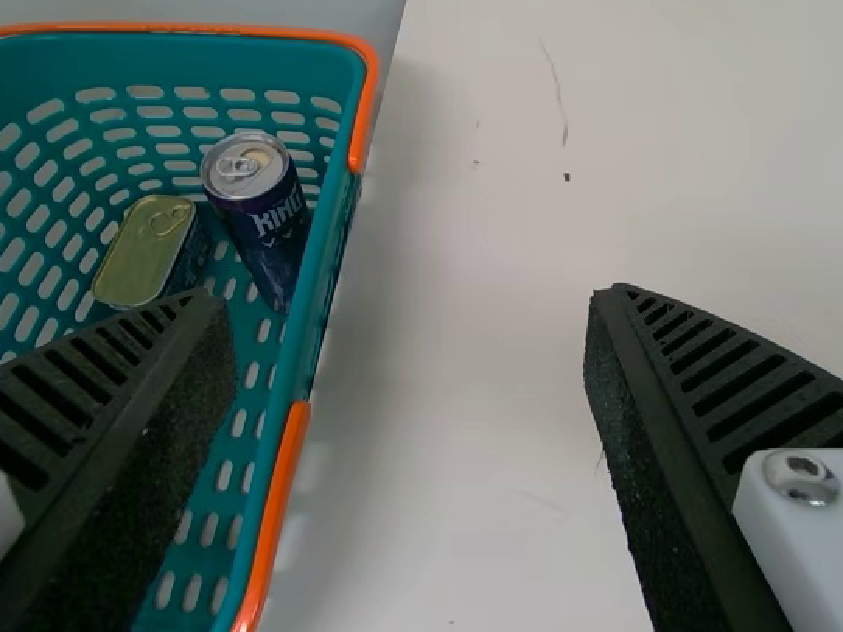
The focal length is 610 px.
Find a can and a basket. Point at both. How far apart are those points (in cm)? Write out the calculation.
Can: pixel (249, 173), depth ≈ 37.3 cm
Basket: pixel (86, 117), depth ≈ 44.3 cm
Difference across the image ≈ 15.3 cm
Depth difference = 44.3 - 37.3 = 7.0 cm
Total distance = √(difference across the image² + depth difference²) = √(15.3² + 7.0²) = 16.8 cm
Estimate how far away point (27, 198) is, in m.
0.415
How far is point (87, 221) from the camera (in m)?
0.468
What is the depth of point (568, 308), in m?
0.336
